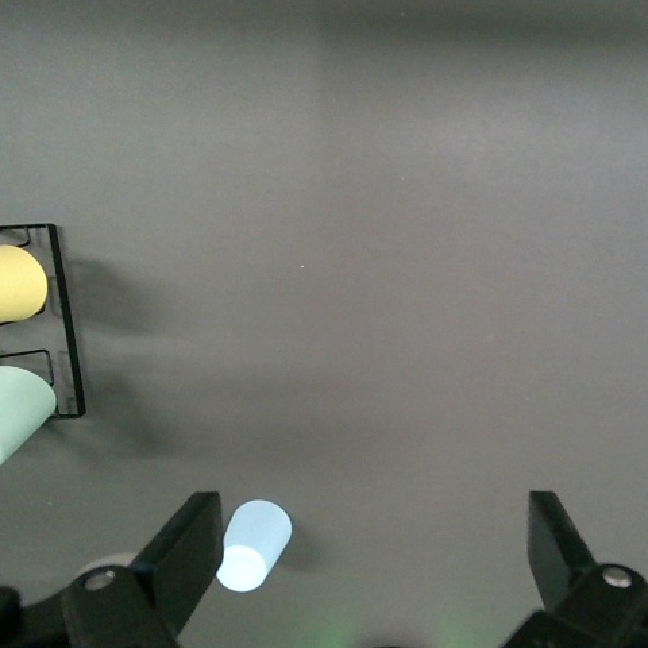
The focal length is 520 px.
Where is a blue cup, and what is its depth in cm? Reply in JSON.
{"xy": [254, 544], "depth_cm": 57.3}
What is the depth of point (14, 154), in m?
0.562
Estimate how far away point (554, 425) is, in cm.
61.9
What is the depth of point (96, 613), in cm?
9.7
